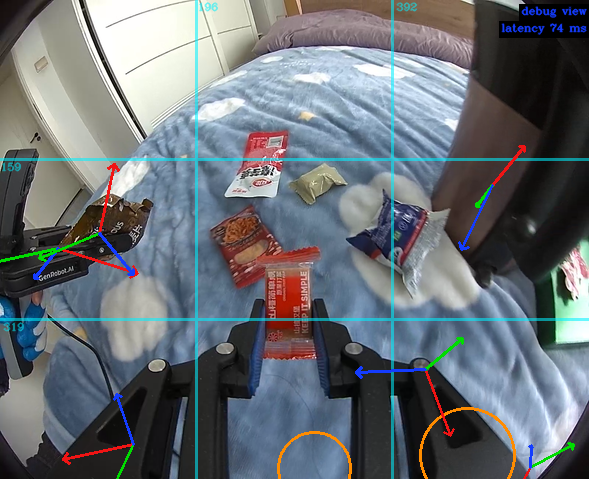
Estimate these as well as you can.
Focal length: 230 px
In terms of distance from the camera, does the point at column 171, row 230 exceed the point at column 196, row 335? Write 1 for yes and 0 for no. 1
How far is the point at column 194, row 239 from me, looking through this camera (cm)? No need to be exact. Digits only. 25
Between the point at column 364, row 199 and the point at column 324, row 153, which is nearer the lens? point at column 364, row 199
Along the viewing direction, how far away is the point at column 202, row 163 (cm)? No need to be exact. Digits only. 32
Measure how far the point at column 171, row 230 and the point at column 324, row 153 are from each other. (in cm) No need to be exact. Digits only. 22
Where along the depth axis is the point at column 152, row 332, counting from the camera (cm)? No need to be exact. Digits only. 20
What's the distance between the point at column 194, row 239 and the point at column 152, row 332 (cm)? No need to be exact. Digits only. 12
